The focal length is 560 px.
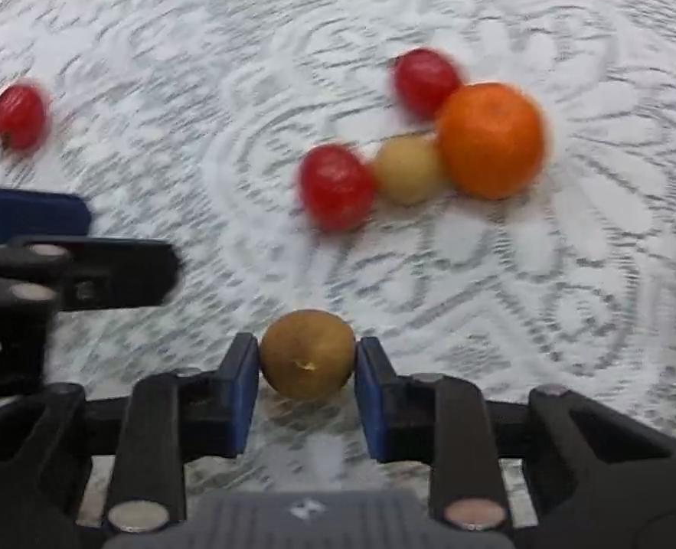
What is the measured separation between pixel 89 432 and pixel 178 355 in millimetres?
103

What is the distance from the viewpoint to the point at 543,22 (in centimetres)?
27.6

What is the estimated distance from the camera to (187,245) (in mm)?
214

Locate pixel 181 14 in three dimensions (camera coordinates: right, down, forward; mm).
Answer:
(-89, -147, 295)

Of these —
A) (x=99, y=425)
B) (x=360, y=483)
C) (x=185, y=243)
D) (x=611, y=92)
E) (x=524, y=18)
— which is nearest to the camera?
(x=99, y=425)

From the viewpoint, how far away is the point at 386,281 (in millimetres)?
201

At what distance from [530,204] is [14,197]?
0.186 metres

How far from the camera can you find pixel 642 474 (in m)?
0.064

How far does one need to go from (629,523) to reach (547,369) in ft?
0.422

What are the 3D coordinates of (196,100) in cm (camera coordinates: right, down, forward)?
(-6.6, -8.1, 25.5)

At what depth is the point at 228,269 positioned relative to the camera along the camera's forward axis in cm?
20.7

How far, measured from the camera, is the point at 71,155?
0.793 feet

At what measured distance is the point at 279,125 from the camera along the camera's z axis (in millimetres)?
243

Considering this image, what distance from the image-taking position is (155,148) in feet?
0.788

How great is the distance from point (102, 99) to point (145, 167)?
0.060 meters

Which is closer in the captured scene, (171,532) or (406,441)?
(171,532)

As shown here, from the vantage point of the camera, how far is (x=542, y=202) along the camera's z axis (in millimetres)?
216

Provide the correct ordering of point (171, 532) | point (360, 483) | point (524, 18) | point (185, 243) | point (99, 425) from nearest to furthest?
point (171, 532) → point (99, 425) → point (360, 483) → point (185, 243) → point (524, 18)

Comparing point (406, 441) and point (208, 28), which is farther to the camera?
point (208, 28)

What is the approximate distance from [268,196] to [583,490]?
0.180m

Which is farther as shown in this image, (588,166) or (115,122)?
(115,122)

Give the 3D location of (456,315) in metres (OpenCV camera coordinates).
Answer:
(0.040, 0.014, 0.193)

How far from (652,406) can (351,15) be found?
9.33 inches
